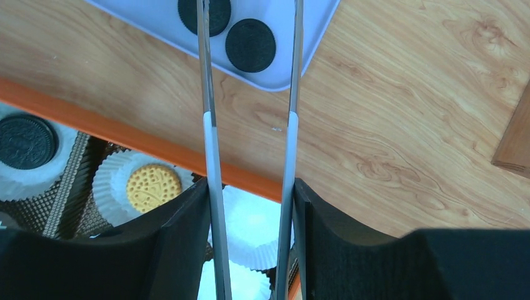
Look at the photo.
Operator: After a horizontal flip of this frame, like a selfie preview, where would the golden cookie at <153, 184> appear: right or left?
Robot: right
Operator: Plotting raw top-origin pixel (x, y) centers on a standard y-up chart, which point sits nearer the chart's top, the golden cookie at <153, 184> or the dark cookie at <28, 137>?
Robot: the golden cookie
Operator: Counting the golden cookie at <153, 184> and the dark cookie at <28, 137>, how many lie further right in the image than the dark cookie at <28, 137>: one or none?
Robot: one
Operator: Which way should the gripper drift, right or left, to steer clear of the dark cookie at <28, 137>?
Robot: right
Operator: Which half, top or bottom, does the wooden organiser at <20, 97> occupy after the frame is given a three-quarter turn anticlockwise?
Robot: top
